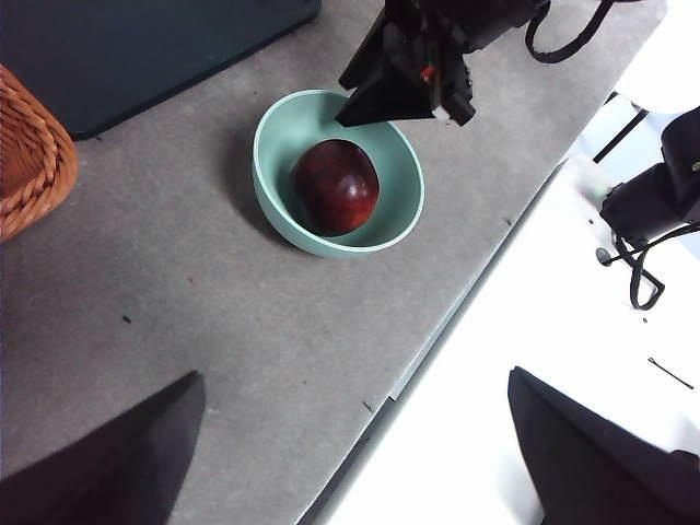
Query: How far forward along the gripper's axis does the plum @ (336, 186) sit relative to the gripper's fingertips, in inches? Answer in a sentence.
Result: To be level with the plum @ (336, 186), the gripper must still advance 8.2 inches.
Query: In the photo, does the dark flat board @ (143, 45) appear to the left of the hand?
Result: yes
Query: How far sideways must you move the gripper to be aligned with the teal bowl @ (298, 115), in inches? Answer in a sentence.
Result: The left/right gap between the gripper fingers and the teal bowl @ (298, 115) measures 1.7 inches left.
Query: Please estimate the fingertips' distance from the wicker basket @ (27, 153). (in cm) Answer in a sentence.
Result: The straight-line distance between the gripper tips and the wicker basket @ (27, 153) is 22.8 centimetres.
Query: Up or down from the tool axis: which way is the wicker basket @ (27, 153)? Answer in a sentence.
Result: In the gripper's own frame, pointing straight at the wicker basket @ (27, 153) requires the gripper to move up.
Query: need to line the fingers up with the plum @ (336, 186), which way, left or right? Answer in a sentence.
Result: Relative to the end effector, the plum @ (336, 186) falls on the left.
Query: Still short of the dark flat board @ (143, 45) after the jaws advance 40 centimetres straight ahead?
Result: no
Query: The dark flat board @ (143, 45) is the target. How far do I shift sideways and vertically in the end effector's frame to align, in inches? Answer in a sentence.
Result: The in-plane displacement from the gripper axis to the dark flat board @ (143, 45) amounts to 6.1 inches left and 3.6 inches up.
